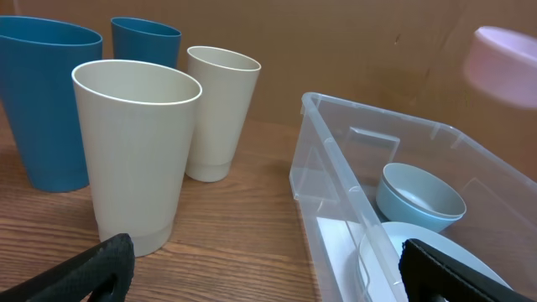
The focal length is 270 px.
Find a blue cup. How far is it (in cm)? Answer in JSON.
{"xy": [47, 46], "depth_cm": 22.1}
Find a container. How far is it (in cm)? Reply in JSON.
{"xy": [358, 137], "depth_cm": 43.8}
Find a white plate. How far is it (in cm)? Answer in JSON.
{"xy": [401, 231], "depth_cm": 33.5}
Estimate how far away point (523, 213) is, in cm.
32.6
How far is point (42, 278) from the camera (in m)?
0.063
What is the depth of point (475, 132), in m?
0.662
